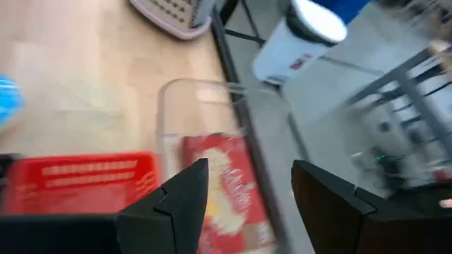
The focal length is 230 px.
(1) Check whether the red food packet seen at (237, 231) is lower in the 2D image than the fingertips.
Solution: yes
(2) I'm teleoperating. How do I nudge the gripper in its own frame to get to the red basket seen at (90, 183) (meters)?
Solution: left by 0.156 metres / down by 0.084 metres / forward by 0.109 metres
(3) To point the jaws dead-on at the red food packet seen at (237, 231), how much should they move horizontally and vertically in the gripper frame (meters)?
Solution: right by 0.003 metres / down by 0.167 metres
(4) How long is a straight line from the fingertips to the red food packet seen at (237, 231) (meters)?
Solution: 0.210 metres
